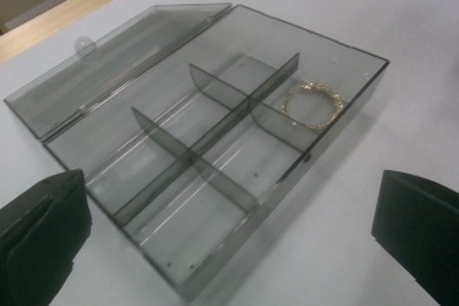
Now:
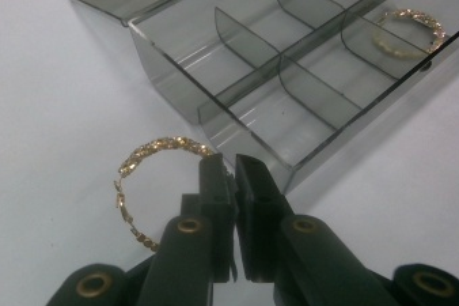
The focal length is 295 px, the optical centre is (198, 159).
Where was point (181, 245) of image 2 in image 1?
on the gripper
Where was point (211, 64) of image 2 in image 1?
[135, 158]
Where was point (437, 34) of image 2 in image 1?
[337, 105]
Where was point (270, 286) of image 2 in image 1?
out of view
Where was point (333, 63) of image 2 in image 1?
[247, 143]
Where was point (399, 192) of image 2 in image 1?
[311, 272]
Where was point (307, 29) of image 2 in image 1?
[225, 110]
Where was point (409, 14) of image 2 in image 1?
[312, 87]
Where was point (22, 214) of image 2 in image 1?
out of view
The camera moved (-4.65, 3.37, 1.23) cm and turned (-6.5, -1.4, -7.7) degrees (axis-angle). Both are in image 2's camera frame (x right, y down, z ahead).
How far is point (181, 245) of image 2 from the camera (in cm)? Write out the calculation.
Same point in image 1: it moves with the camera, so can't triangulate
Estimated depth ≈ 6.4 cm
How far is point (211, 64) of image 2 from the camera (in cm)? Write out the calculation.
Same point in image 1: (135, 158)
Lens distortion: small
With the camera's turn undone = (135, 158) rotated by (6.5, 1.4, 7.7) degrees = (145, 117)
Shift in x = 145 - 211 = -66 px
Pixels from centre = 145 - 198 = -53 px
Depth = (focal length · move right - pixels from centre · move ahead) / shift = (295 · (-4.65) - (-53) · 1.23) / (-66) = (-1371.75 - (-65.19)) / (-66) = -1306.56 / (-66) = 19.8 cm
